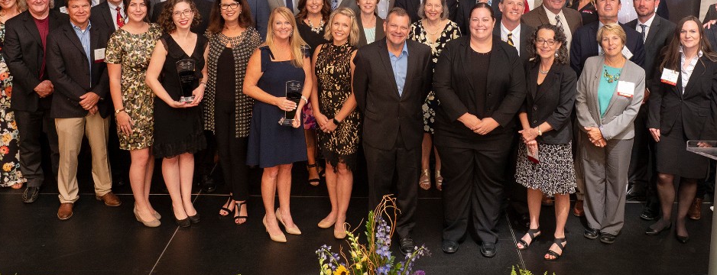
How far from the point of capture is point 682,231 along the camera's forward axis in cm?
556

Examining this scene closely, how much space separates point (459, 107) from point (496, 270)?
96 cm

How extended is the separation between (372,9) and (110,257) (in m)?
2.29

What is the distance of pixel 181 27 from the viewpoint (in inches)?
212

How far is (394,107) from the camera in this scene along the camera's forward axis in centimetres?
510

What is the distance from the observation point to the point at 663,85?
549cm

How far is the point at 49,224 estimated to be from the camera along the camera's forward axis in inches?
231

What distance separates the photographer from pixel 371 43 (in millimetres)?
5467

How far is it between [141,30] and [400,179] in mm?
1813

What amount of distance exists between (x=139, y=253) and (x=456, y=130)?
203cm

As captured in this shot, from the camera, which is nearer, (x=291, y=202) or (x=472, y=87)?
(x=472, y=87)

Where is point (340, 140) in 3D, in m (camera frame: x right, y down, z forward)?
(-0.11, 0.02, 5.40)

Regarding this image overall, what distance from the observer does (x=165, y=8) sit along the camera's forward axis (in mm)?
5399

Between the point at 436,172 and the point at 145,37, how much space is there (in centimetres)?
242

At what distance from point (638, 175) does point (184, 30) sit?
10.9ft

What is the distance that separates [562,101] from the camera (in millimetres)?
5209

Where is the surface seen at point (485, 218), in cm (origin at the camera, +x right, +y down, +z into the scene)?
(78, 49, 541)

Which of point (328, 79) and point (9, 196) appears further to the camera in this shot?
point (9, 196)

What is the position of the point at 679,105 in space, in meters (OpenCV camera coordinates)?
(1.98, -0.20, 5.44)

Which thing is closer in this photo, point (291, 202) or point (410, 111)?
point (410, 111)

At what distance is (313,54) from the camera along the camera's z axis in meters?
5.57
